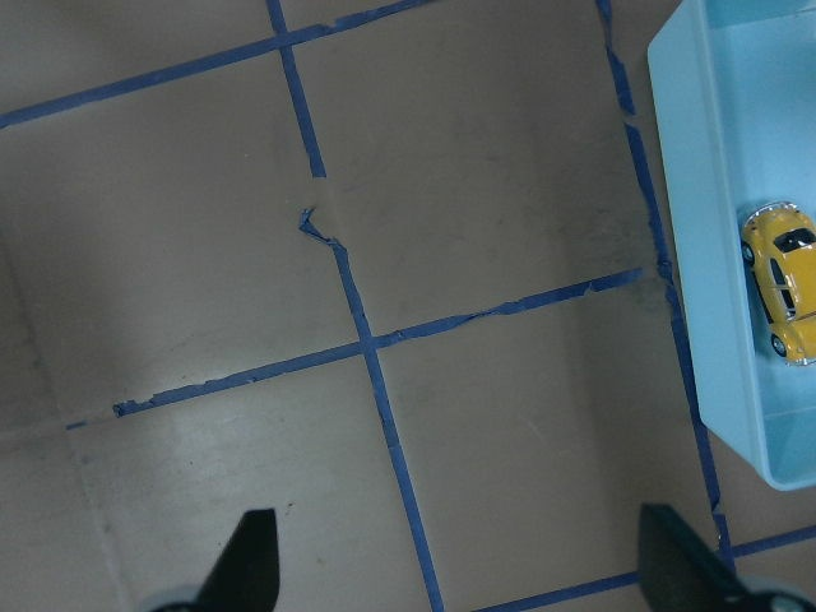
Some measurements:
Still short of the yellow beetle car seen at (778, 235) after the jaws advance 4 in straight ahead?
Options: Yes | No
Yes
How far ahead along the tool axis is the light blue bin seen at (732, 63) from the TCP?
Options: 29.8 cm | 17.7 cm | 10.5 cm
29.8 cm
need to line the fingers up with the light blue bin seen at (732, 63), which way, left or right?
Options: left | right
right
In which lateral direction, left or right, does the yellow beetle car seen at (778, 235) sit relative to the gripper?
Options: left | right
right
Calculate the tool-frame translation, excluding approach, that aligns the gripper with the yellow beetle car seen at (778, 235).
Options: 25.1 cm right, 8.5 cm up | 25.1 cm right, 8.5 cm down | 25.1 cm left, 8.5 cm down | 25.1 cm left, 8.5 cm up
25.1 cm right, 8.5 cm up
